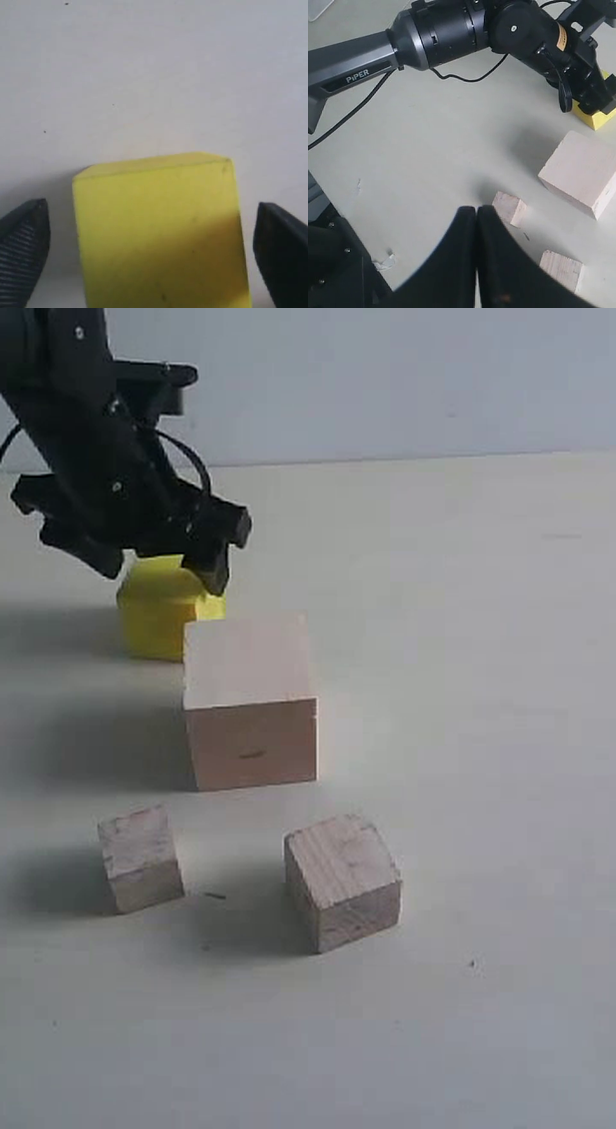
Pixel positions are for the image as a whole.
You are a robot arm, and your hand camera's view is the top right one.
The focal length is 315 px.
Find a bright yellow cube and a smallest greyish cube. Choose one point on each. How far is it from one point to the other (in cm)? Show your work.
Bright yellow cube: at (602, 113), depth ≈ 47.7 cm
Smallest greyish cube: at (509, 207), depth ≈ 47.6 cm
Gap across the image ≈ 19.8 cm
Depth gap = 47.7 − 47.6 = 0.1 cm
Straight-line distance = √(gap across the image² + depth gap²) = √(19.8² + 0.1²) = 19.8 cm
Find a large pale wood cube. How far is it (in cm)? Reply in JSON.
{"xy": [582, 172], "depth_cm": 41.0}
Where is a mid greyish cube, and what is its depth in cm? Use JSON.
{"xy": [562, 269], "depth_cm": 40.4}
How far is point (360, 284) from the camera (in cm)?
56.2
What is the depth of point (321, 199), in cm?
139.6
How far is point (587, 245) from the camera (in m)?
0.448
